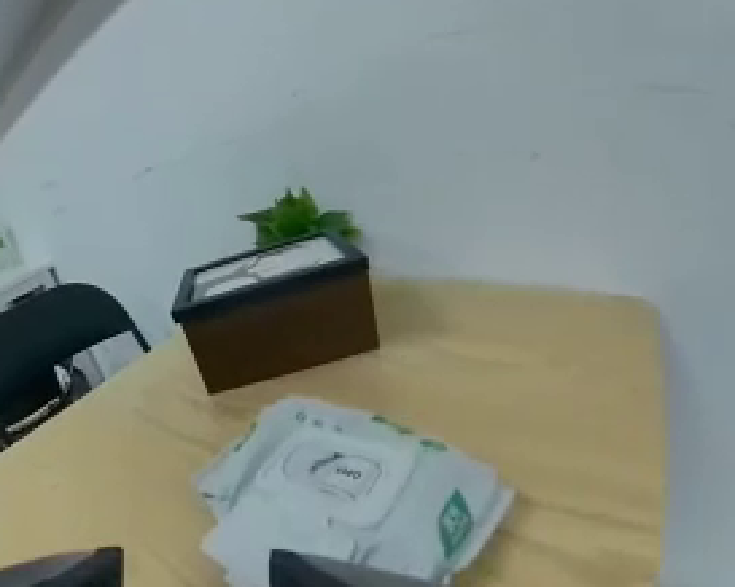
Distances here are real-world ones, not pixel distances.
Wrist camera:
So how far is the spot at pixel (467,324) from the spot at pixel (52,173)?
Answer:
139.0 cm
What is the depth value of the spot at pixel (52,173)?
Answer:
110.4 cm
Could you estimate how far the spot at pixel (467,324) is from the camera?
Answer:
50.2 cm
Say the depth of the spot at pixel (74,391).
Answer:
119.7 cm
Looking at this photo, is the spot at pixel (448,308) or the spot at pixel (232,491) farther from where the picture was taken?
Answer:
the spot at pixel (448,308)
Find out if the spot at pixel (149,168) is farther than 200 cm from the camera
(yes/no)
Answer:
no
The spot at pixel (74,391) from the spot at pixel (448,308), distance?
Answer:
137.3 cm
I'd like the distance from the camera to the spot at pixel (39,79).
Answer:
90.0 cm
